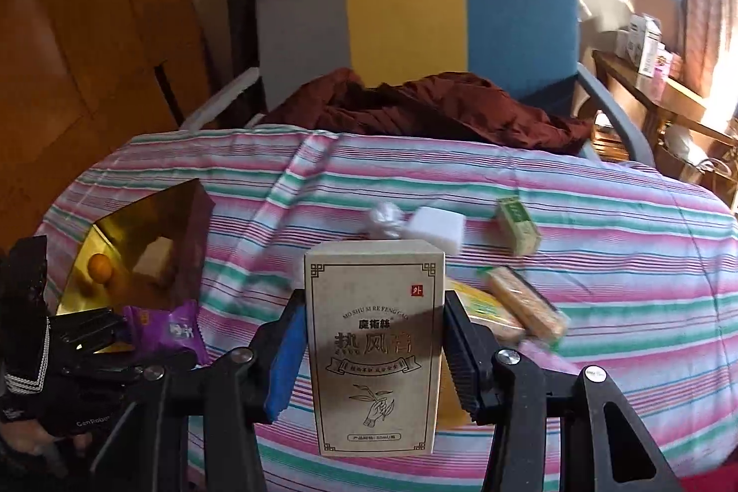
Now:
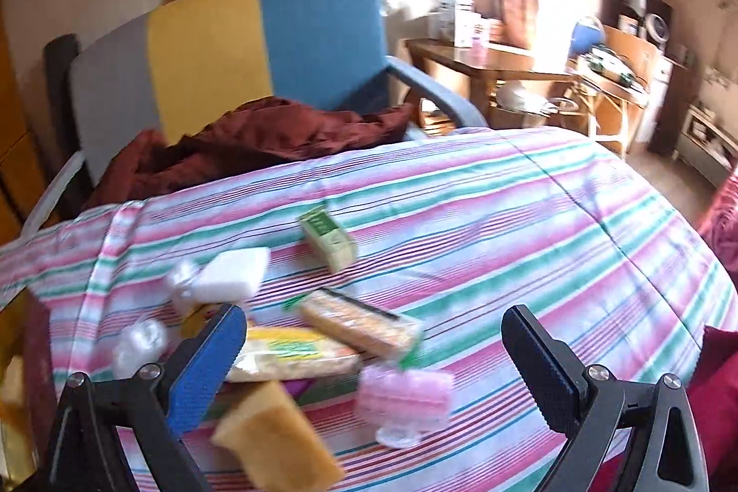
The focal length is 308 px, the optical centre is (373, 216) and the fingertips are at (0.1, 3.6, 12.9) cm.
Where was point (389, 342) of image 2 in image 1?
[548, 326]
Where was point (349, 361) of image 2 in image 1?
[516, 331]
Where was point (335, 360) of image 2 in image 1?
[508, 326]
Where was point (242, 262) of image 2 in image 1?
[449, 223]
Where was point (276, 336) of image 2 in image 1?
[471, 293]
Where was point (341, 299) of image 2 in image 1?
[520, 280]
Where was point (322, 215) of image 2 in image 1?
[518, 204]
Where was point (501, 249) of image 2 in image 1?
[638, 286]
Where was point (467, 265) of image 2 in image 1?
[611, 288]
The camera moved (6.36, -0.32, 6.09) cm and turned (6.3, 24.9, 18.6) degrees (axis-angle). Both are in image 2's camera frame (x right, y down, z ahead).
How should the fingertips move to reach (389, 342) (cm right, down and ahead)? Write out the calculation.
Same point in image 1: (548, 326)
Lens distortion: too large to triangulate
Depth by eye ~ 20.8 cm
Right of the camera ~ 1.2 cm
Down from the camera ~ 9.0 cm
From the fingertips = (right, down, depth) - fingertips = (1.2, 9.0, 20.8) - (0.1, 3.6, 12.9) = (1.1, 5.4, 7.9) cm
Between the fingers? no
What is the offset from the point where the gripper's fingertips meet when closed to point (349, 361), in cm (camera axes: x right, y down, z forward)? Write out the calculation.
Same point in image 1: (516, 331)
Lens distortion: too large to triangulate
Depth by eye ~ 20.0 cm
Right of the camera ~ -1.7 cm
Down from the camera ~ 10.2 cm
From the fingertips = (right, down, depth) - fingertips = (-1.7, 10.2, 20.0) - (0.1, 3.6, 12.9) = (-1.8, 6.6, 7.1) cm
Between the fingers? no
